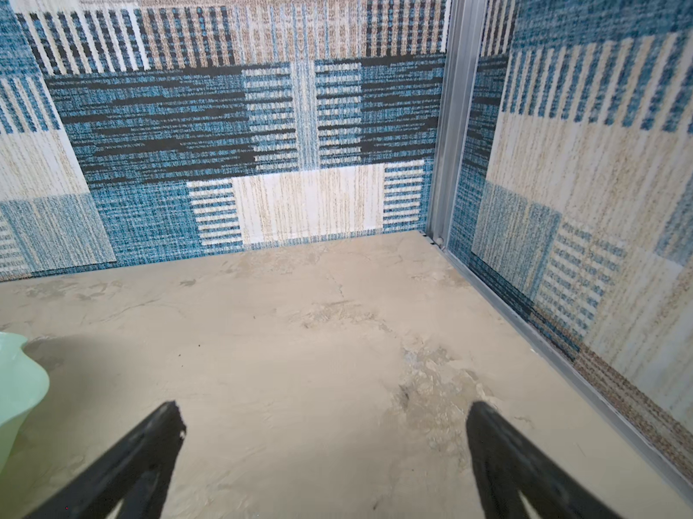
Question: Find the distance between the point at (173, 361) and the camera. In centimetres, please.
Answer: Maybe 28.3 centimetres.

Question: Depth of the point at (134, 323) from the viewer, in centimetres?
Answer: 32.8 centimetres from the camera.

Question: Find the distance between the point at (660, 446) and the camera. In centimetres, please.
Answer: I'd estimate 27.2 centimetres.

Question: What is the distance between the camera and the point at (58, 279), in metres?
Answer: I'd estimate 0.407 metres.

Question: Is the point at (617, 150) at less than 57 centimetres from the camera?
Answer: Yes.

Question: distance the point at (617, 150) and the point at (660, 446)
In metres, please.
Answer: My estimate is 0.240 metres.

